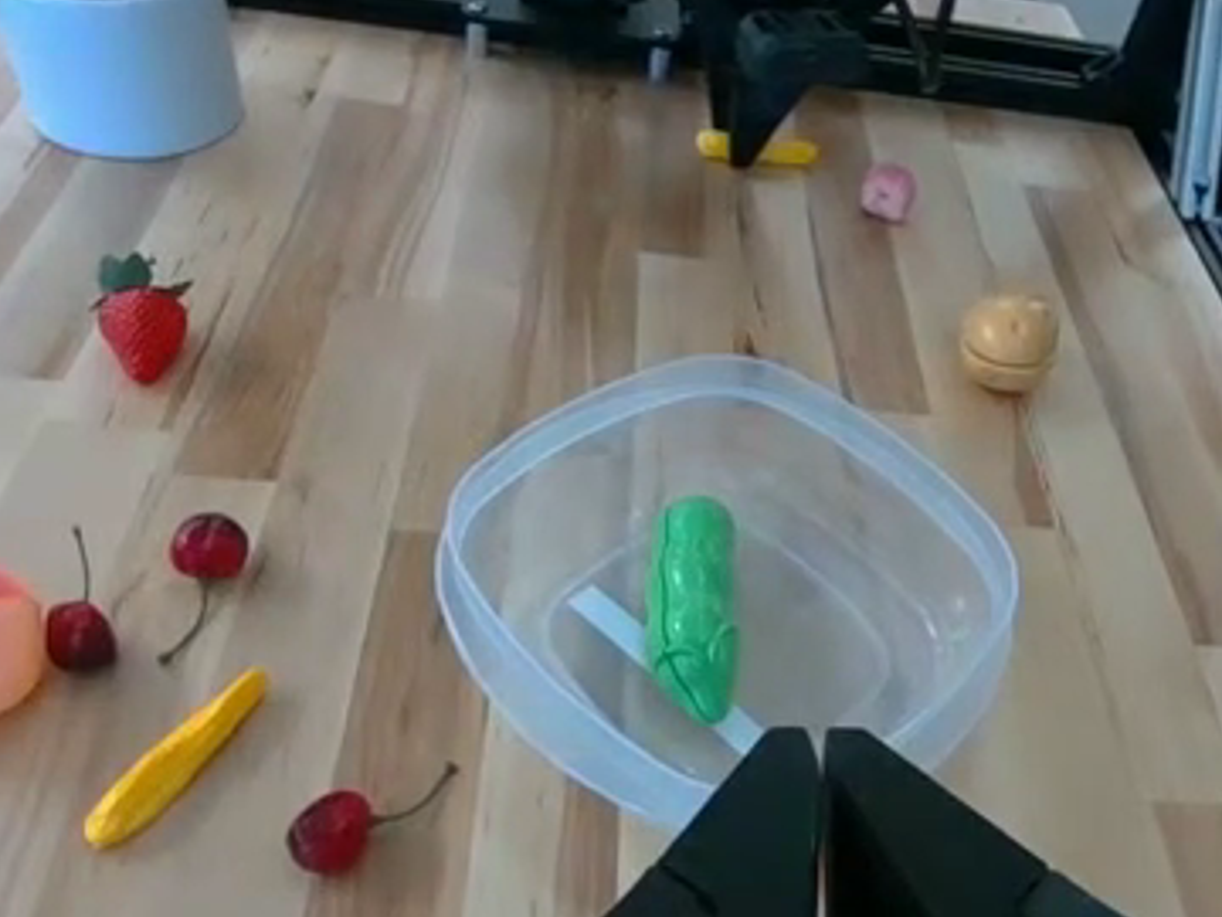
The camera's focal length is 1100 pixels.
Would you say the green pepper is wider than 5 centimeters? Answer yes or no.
No
